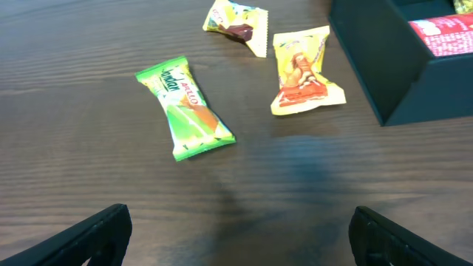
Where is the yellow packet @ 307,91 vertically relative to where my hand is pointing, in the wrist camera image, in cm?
up: 1.1 cm
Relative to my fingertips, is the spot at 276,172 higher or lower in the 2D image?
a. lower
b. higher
b
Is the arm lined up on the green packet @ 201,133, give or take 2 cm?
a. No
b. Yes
a
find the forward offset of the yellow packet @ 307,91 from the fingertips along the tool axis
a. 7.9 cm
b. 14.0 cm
b
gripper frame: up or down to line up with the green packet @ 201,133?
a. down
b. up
a
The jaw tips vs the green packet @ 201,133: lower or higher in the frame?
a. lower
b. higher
a
